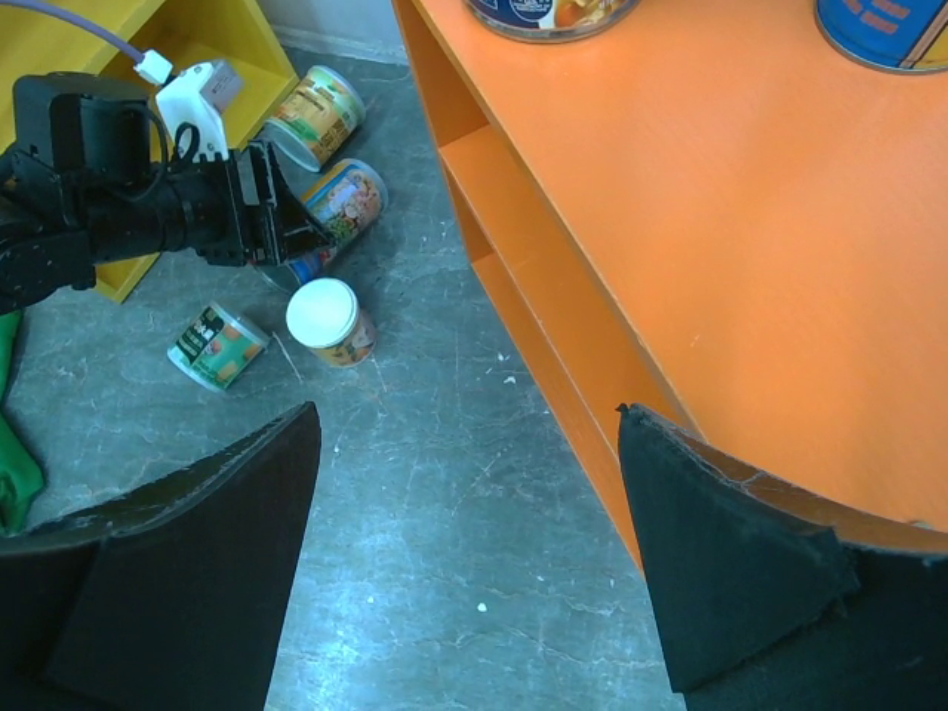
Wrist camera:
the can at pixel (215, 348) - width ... 73 millimeters.
